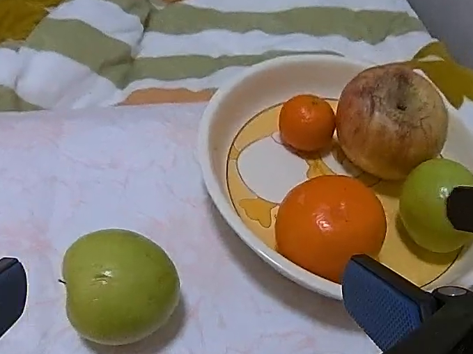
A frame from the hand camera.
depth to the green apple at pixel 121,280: 0.218 meters
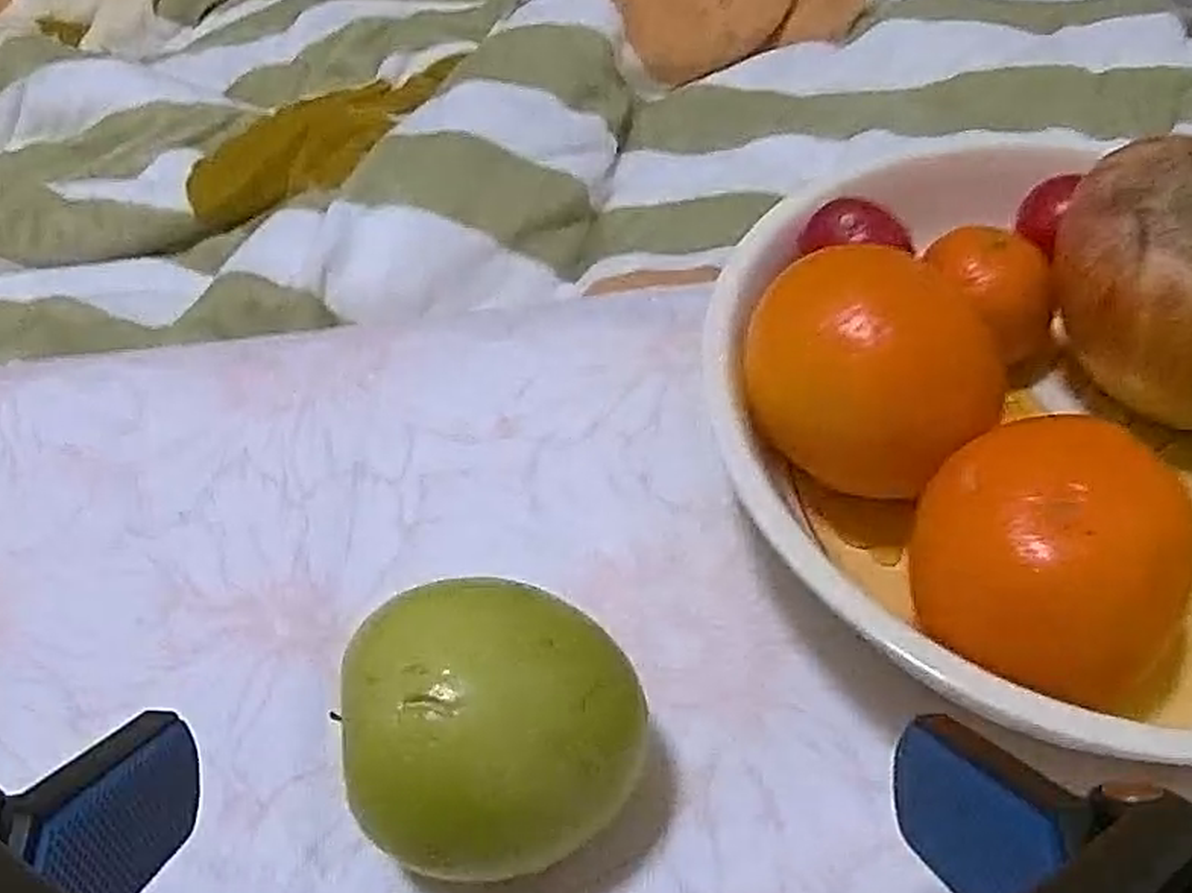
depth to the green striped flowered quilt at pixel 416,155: 0.633 meters
